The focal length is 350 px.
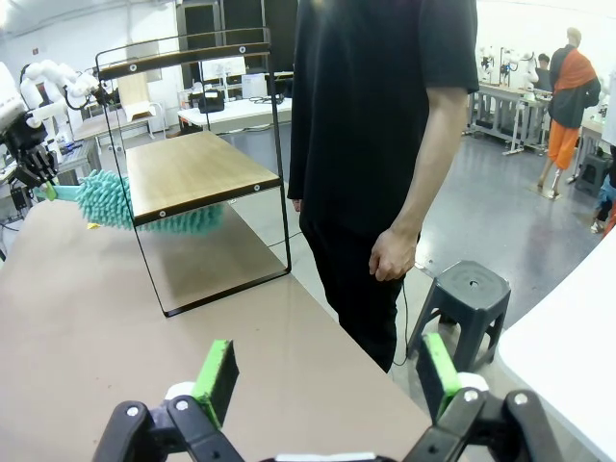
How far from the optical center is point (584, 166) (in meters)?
2.576

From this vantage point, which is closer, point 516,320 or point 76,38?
point 516,320

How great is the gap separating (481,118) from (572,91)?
2.306m

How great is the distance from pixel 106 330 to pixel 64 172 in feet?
7.400

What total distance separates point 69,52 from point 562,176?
23.134 ft

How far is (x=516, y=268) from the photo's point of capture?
183.7 cm

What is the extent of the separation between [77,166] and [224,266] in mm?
1965

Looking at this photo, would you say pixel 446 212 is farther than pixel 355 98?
Yes

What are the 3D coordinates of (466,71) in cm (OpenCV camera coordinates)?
(23.8, -25.7, 44.2)

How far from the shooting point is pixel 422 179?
0.526 metres

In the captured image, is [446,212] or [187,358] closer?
[187,358]

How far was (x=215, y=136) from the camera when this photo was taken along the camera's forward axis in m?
0.705

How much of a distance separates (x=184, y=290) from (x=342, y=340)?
264mm

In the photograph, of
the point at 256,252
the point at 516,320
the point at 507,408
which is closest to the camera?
the point at 507,408

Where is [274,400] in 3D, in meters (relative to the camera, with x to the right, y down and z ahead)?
(-0.037, 0.175, 0.352)

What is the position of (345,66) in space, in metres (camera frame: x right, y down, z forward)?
(0.061, -0.293, 0.528)

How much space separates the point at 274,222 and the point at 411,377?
1.638 m

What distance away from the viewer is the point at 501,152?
3.692 metres

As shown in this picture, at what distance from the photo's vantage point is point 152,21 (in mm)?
4586

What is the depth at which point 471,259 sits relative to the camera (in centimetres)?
195.1

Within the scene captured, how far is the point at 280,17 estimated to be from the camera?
608.3cm

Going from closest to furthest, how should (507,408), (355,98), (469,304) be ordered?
(507,408) → (355,98) → (469,304)

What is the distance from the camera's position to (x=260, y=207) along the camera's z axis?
280.6 cm
